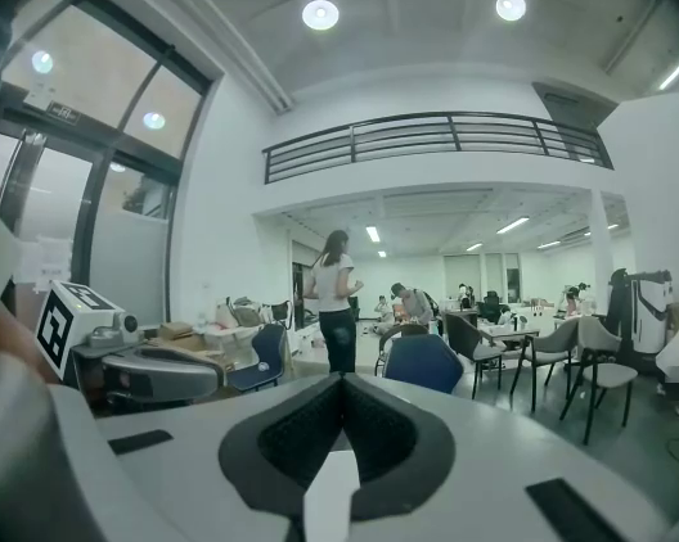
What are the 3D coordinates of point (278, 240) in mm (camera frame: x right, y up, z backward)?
(-1320, 655, -4068)

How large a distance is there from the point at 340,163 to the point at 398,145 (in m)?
1.019

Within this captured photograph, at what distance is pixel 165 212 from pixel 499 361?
4636mm

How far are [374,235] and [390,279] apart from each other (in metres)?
2.381

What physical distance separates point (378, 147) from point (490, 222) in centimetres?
379.1

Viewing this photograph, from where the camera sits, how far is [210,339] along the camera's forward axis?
1.930 m

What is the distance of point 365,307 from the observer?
6582mm

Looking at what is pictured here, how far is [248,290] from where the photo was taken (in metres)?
3.184

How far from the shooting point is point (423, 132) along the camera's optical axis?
2.727 metres

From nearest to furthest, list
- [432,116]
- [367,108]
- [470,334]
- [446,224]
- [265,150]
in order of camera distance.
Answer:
[470,334], [432,116], [367,108], [265,150], [446,224]

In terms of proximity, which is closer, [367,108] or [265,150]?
[367,108]

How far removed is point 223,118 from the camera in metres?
2.487

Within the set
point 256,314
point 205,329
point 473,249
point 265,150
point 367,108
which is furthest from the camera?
point 473,249

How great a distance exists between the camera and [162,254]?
83.27 inches

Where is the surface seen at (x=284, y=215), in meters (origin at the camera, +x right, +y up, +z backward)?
(-1.238, 1.270, -4.228)

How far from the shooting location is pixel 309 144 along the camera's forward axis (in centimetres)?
325.0

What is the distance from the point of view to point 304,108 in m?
3.504

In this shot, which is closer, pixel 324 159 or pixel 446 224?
pixel 324 159

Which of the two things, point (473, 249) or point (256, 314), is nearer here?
point (256, 314)

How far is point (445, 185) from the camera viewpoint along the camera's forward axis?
8.254ft

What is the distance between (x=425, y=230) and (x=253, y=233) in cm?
445.6

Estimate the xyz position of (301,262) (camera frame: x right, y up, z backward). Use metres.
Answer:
(-1.060, 0.235, -5.360)

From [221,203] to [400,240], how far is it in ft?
15.977
